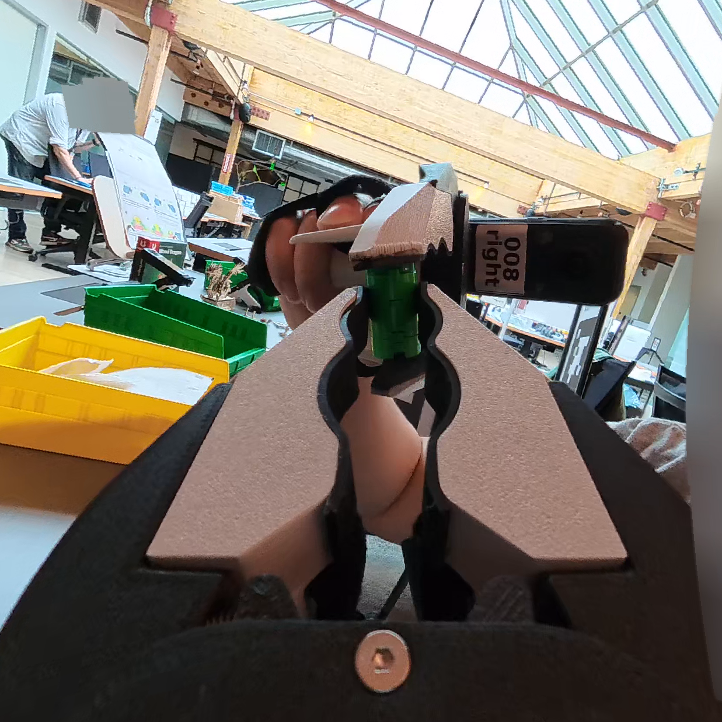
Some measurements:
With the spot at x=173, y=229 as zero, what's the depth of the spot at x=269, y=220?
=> -1383 millimeters
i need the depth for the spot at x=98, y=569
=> 68 millimeters
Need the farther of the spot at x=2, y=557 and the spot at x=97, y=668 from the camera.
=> The spot at x=2, y=557
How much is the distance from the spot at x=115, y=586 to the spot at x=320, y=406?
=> 40 millimeters
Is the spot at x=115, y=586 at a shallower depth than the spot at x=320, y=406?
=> Yes
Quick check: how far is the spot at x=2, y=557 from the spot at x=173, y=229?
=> 1351 millimeters
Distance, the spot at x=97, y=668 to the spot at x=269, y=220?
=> 200 millimeters
